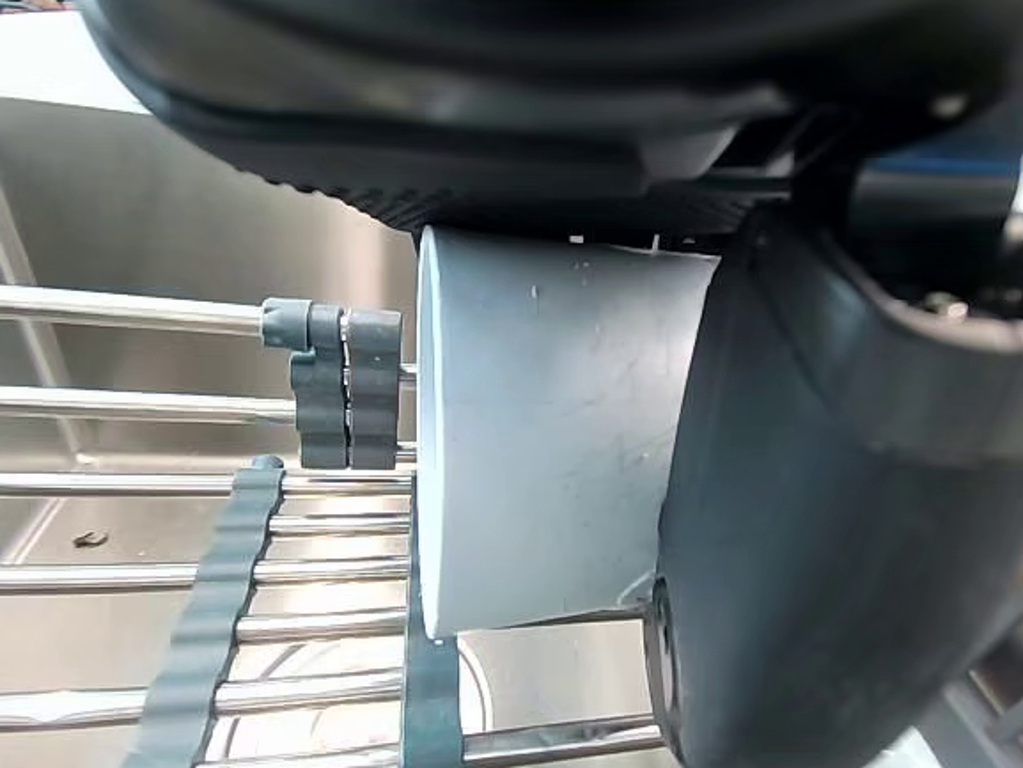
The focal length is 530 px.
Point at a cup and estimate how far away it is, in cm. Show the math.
Pixel: (539, 446)
Opposite edges: (533, 624), (569, 246)
Span in pixels = sqrt((569 - 533)^2 + (624 - 246)^2) = 380 px
Real span ≈ 5.8 cm
Distance from the camera = focal length * real span / span in pixels = 530 * 5.8 / 380 = 8.1 cm
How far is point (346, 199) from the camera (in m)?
0.065
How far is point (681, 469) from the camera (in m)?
0.069
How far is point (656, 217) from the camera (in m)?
0.072
